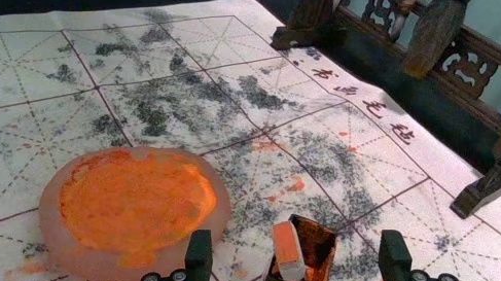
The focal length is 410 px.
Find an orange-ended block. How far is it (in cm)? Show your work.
Position in the image: (290, 260)
Opposite edges: (275, 255), (301, 249)
Size in the image = √((301 - 275)² + (255 - 249)²) = 27 px
Actual size ≈ 1.1 cm
Depth = focal length · actual size / size in the image = 410 · 1.1 / 27 = 16.7 cm
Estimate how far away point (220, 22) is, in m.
0.47
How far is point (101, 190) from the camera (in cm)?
21.6
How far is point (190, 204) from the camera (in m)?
0.22
